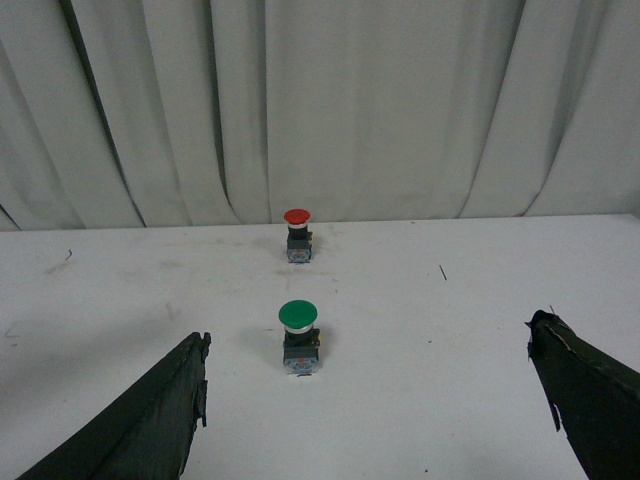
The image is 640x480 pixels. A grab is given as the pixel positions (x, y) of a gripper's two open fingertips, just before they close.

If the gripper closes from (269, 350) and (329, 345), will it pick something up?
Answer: Yes

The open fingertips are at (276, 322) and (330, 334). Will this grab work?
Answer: Yes

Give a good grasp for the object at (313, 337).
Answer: [[271, 335], [327, 334]]

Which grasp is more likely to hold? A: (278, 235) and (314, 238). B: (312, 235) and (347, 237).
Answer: A

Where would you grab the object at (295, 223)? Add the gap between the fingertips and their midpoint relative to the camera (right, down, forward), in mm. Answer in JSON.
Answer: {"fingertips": [[276, 234], [319, 234]], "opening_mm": 64, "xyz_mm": [-34, -16, 589]}

